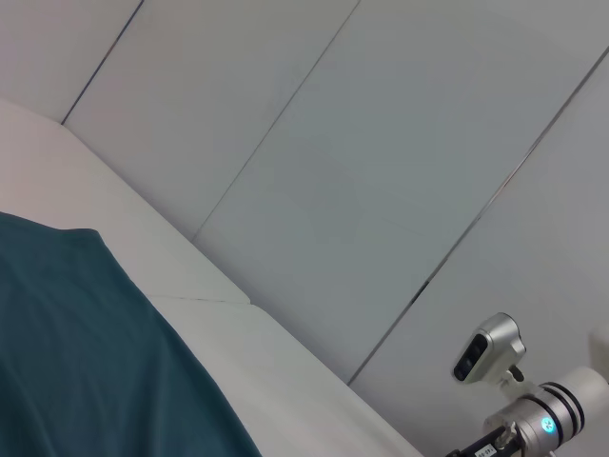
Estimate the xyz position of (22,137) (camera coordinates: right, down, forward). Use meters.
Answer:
(-0.430, -0.149, 0.914)

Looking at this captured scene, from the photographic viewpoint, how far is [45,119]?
1100 mm

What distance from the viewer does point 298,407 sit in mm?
687

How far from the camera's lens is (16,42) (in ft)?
3.224

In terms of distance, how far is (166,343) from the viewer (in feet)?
1.937

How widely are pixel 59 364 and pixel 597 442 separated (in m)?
0.692

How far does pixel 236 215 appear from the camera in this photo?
1.010 meters

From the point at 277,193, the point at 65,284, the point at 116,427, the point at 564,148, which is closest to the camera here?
the point at 116,427

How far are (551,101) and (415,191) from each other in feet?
0.743

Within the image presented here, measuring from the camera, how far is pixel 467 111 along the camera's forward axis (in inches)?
34.45

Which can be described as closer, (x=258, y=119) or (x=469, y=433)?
(x=469, y=433)

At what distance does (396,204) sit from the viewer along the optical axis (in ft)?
2.968

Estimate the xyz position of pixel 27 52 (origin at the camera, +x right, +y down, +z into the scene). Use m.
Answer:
(-0.467, -0.310, 1.009)

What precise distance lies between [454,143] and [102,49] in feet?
2.245

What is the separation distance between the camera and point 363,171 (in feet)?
3.050

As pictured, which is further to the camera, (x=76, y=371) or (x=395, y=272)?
(x=395, y=272)

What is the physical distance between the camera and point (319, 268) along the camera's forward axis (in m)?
0.944

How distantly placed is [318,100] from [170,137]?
0.291m

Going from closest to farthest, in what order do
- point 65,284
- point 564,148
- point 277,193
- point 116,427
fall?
point 116,427, point 65,284, point 564,148, point 277,193

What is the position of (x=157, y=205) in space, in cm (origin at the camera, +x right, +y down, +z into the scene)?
(-26.0, -5.1, 107.2)

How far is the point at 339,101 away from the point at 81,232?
469mm

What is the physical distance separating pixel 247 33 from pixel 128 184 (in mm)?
354
